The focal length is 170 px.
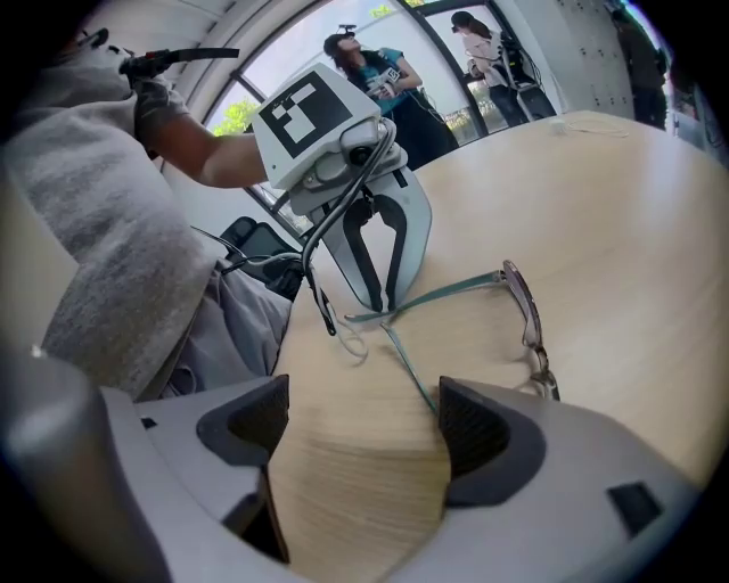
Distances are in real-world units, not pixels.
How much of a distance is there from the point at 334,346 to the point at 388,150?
19.7 cm

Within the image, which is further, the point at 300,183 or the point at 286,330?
the point at 286,330

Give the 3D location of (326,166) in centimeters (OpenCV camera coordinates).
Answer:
(-2.7, -9.4, 10.8)

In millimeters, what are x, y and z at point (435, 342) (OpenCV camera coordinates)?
(54, 36, 121)

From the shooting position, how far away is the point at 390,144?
3.64 inches

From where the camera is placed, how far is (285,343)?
11.23 inches

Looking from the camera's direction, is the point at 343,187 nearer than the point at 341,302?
Yes

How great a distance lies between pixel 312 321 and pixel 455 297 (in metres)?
0.205

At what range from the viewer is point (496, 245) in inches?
5.36

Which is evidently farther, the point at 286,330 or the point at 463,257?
the point at 286,330

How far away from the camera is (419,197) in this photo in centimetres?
11.5

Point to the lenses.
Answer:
[525, 314]

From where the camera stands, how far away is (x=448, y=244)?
17.7 centimetres

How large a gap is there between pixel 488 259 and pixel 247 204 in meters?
2.411

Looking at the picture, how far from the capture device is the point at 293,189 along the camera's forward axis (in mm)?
128

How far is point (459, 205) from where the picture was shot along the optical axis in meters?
0.203

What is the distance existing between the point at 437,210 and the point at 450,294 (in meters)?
0.159

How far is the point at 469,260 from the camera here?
147 mm
